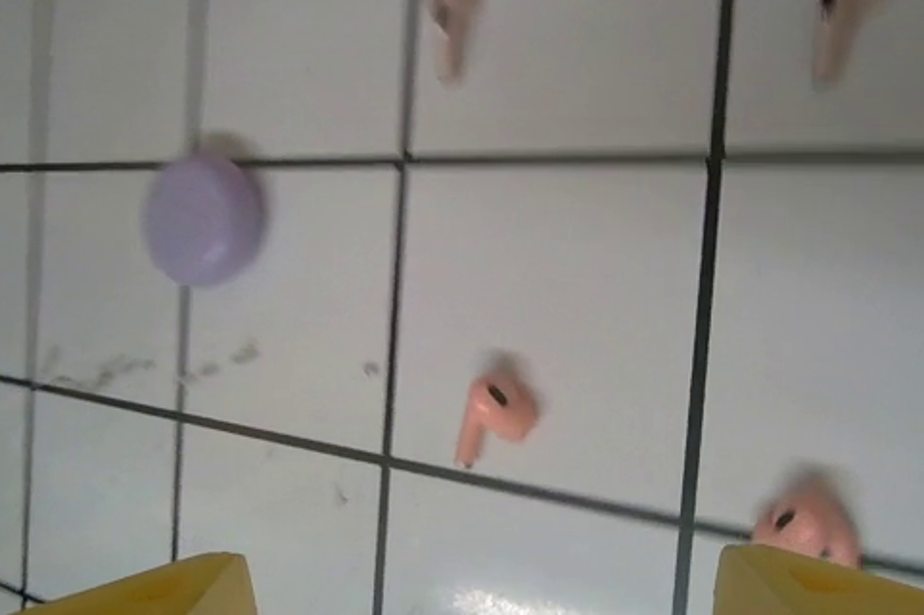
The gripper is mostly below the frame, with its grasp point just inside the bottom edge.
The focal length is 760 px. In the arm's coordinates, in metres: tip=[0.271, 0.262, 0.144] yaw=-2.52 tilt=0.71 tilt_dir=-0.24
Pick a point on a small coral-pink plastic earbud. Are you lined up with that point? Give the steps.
Small coral-pink plastic earbud: at (501, 407)
Going straight down, the gripper lands at: (710, 455)
Gap right in the picture: about -0.058 m
Gap up in the picture: about 0.012 m
Picture right, in the arm's axes = (cos(yaw), sin(yaw)) = (cos(-2.52), sin(-2.52)) = (-0.813, -0.582)
Picture up, in the arm's axes = (-sin(yaw), cos(yaw)) = (0.582, -0.813)
Move = gap right * picture right + gap up * picture up = -0.058 * (-0.813, -0.582) + 0.012 * (0.582, -0.813) = (0.054, 0.024) m
Goal = tip + move = (0.271, 0.262) + (0.054, 0.024) = (0.325, 0.286) m
Length of the move = sqrt(0.054^2 + 0.024^2) = 0.059 m
Lined up (within 0.02 m)? 0.059 >= 0.02, so no
